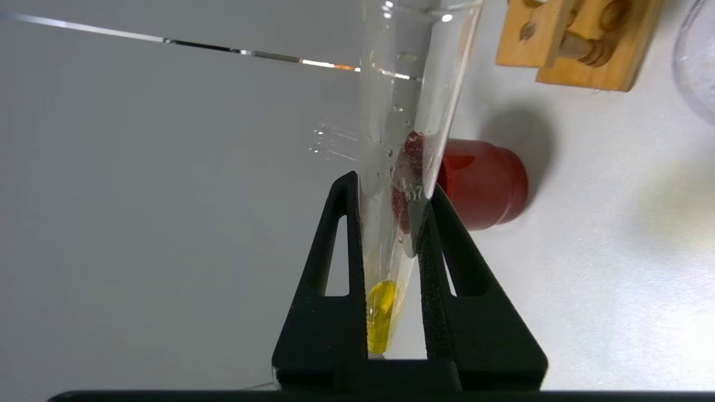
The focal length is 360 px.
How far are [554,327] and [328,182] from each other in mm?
265

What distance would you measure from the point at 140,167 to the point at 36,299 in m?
0.161

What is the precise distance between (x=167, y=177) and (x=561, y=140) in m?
0.352

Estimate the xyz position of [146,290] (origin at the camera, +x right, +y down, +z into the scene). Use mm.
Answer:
(-220, 98, 379)

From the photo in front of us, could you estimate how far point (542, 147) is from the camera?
0.293 m

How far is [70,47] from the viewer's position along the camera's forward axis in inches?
11.42

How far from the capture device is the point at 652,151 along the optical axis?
224 millimetres

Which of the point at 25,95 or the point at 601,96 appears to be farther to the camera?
the point at 25,95

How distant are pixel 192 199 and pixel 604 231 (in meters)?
0.361

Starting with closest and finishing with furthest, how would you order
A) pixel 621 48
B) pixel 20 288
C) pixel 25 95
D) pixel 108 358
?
1. pixel 621 48
2. pixel 25 95
3. pixel 20 288
4. pixel 108 358

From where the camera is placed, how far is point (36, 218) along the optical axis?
319mm

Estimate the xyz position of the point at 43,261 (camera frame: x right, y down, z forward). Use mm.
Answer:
(-289, 59, 332)

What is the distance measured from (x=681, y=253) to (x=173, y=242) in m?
0.416

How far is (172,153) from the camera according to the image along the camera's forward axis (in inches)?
13.63

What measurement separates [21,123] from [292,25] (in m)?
0.245

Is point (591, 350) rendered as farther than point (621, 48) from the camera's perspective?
Yes

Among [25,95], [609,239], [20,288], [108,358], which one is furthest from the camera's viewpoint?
[108,358]

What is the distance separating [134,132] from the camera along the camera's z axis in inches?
12.89

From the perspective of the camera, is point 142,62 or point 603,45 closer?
point 603,45

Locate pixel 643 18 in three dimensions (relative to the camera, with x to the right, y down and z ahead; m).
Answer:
(0.175, -0.109, 0.217)

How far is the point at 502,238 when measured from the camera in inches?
13.06

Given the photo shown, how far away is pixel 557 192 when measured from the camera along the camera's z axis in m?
0.281

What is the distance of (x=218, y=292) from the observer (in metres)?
0.413
